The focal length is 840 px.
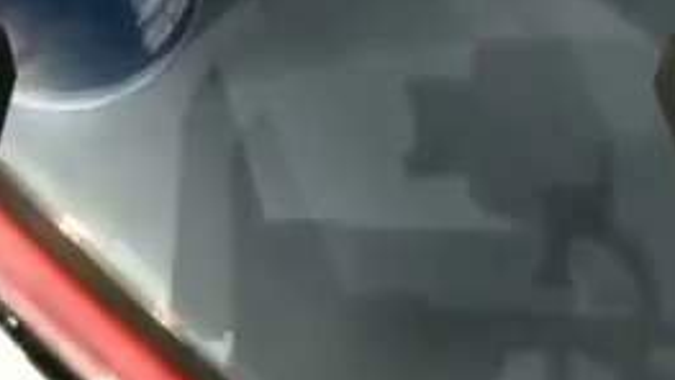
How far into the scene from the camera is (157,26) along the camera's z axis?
0.614 ft

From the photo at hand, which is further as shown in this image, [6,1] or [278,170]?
[278,170]

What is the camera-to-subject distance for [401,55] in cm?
23.1

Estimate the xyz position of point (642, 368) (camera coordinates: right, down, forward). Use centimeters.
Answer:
(7.7, 4.4, 22.5)

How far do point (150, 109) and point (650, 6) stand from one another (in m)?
0.145

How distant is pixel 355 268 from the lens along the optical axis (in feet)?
0.724

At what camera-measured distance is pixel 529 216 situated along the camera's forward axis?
9.00 inches

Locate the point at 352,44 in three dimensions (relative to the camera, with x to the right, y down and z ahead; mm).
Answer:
(4, -40, 230)

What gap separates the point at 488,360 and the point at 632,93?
84 millimetres

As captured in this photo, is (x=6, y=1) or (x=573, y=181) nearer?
(x=6, y=1)

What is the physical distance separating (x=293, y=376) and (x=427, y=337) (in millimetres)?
35

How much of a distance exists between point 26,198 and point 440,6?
12.4cm

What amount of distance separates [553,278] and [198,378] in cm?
9.4

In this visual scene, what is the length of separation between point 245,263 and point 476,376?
0.064 metres

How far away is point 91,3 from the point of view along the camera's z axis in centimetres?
15.7

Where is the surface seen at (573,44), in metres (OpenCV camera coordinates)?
(0.066, -0.041, 0.238)

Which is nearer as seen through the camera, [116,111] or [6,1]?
[6,1]

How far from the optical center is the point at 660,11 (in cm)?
24.2

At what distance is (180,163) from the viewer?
22.0 cm

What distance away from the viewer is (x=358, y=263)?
0.221m

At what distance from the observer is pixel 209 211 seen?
219 millimetres
